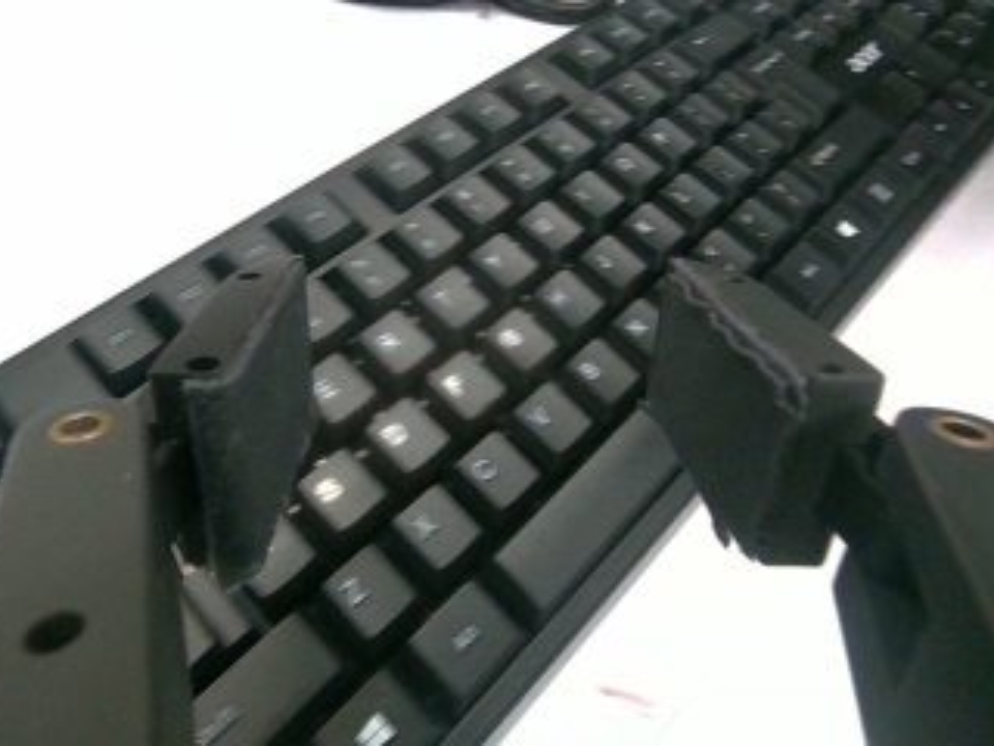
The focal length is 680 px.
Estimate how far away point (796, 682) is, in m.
0.151
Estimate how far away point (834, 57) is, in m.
0.245
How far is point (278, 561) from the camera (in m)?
0.133
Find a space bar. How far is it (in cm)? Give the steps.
Position in the image: (551, 554)
Edges: (557, 492), (612, 542)
Apparent size = sqrt((612 - 557)**2 + (542 - 492)**2) = 74 px
Physical size ~ 1.6 cm
Distance = focal length * physical size / apparent size = 680 * 1.6 / 74 = 14.7 cm
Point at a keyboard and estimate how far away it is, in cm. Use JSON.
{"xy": [750, 135], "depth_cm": 21.1}
